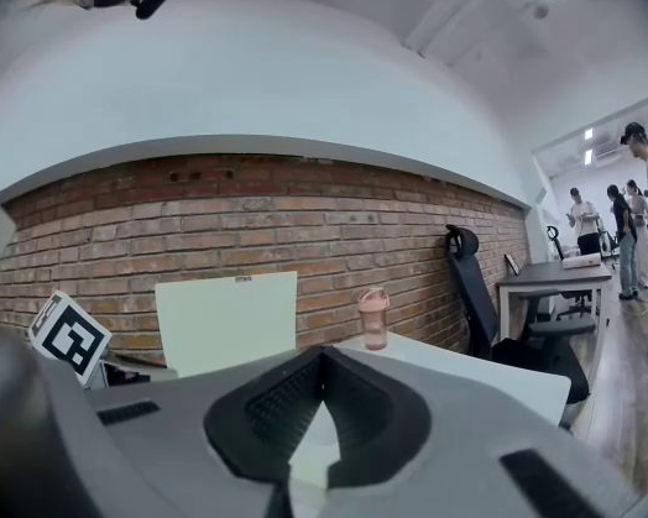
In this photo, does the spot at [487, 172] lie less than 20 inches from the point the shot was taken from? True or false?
False.
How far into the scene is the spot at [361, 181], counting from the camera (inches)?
29.9 inches.
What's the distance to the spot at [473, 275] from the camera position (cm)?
77.0 centimetres.
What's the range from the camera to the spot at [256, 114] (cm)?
48.3 centimetres.
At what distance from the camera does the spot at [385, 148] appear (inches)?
25.5 inches.
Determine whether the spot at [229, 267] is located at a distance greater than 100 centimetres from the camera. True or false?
False.
